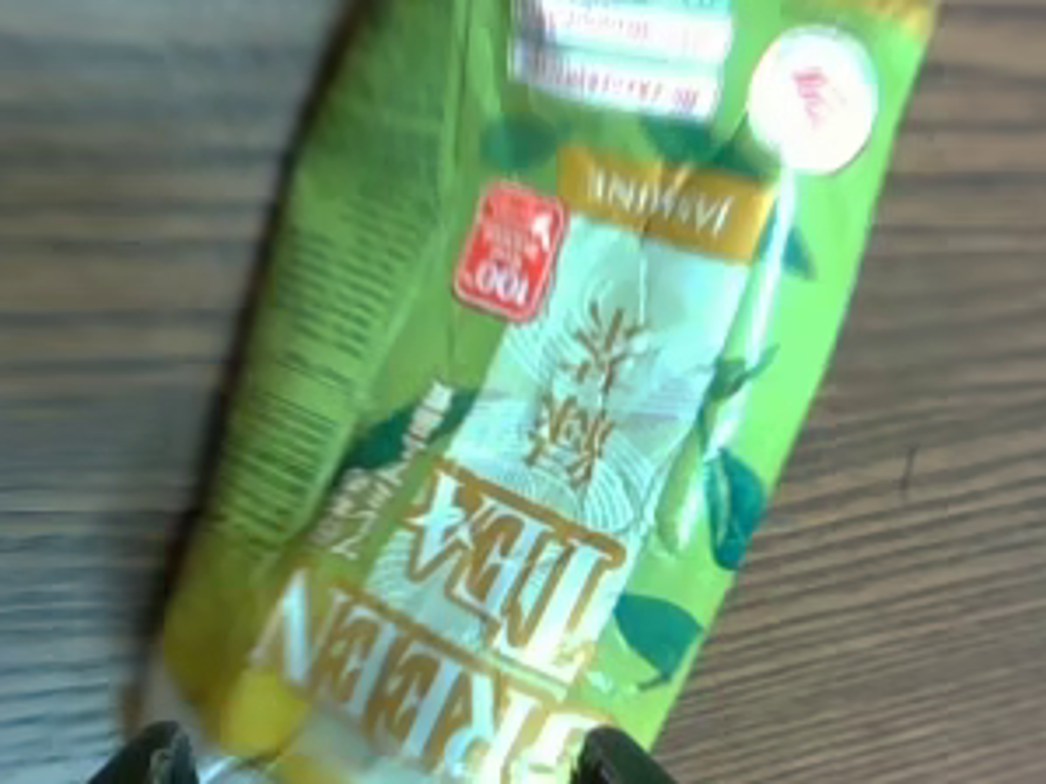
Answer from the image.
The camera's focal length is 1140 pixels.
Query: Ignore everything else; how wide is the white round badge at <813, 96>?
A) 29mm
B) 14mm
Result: B) 14mm
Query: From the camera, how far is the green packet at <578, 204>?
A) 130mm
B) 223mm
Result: A) 130mm
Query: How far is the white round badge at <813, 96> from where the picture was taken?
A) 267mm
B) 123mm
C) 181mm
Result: B) 123mm
